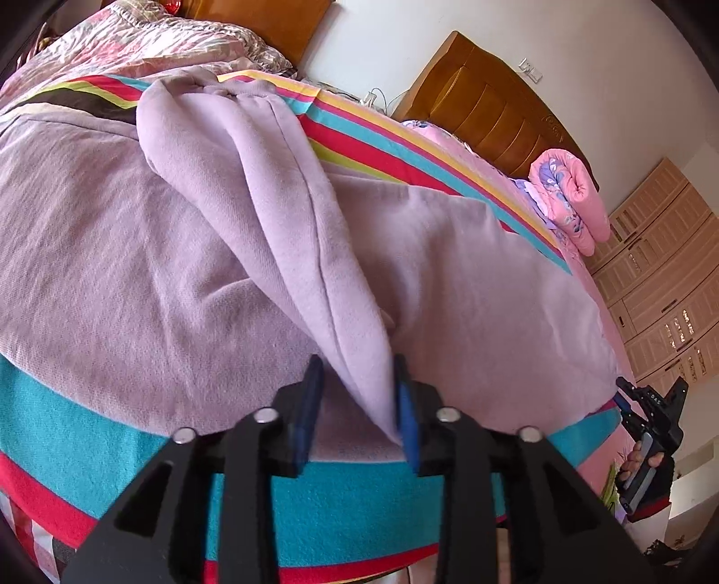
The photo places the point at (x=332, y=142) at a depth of 27.9 cm.
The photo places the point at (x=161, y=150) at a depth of 12.2 cm.
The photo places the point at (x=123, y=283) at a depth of 9.6 cm.
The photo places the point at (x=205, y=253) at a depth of 12.4 cm.
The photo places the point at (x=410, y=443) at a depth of 7.5 cm.
